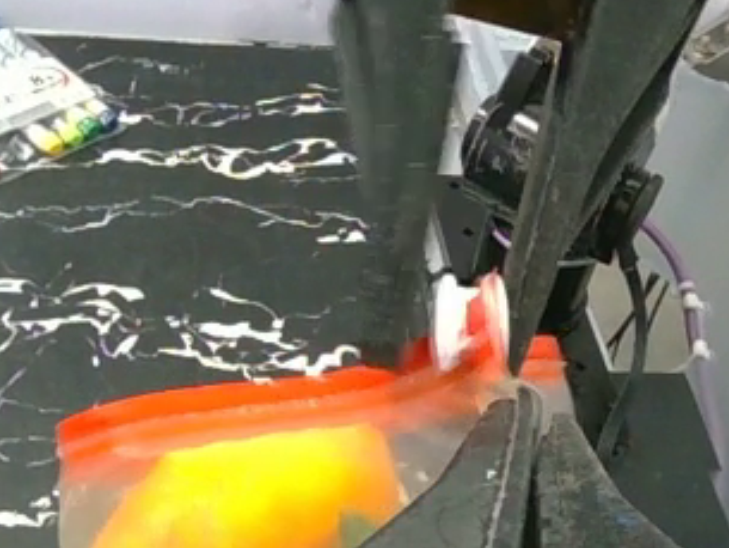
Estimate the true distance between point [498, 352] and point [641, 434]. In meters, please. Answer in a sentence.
As the crow flies, point [498, 352] to point [641, 434] is 0.363 meters.
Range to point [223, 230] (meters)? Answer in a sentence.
The camera is separated from point [223, 230] by 0.574 meters.
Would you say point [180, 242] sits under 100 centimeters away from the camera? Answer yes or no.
Yes
